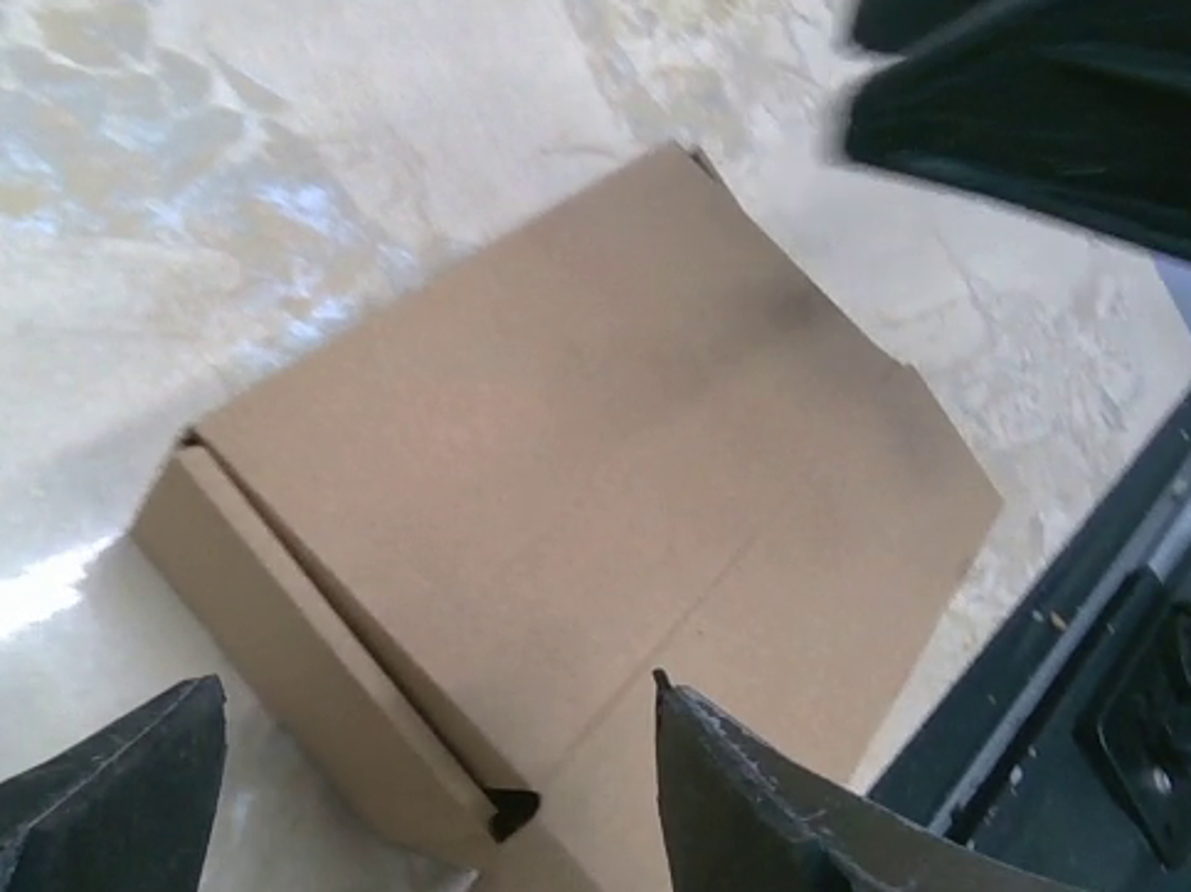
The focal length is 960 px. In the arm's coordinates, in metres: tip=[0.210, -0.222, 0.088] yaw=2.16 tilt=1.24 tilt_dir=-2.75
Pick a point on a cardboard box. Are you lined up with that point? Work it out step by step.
Cardboard box: pixel (612, 457)
Spot straight below the gripper: (268, 763)
Offset right in the picture ~ 0.052 m
Offset up in the picture ~ 0.062 m
Picture right, in the arm's axes = (cos(yaw), sin(yaw)) = (cos(2.16), sin(2.16)) = (-0.556, 0.831)
Picture up, in the arm's axes = (-sin(yaw), cos(yaw)) = (-0.831, -0.556)
Move = offset right * picture right + offset up * picture up = 0.052 * (-0.556, 0.831) + 0.062 * (-0.831, -0.556) = (-0.080, 0.009) m
Goal = tip + move = (0.210, -0.222) + (-0.080, 0.009) = (0.130, -0.213) m
Length of the move = sqrt((-0.080)**2 + 0.009**2) = 0.081 m
Lined up (within 0.02 m)? 0.081 >= 0.02, so no
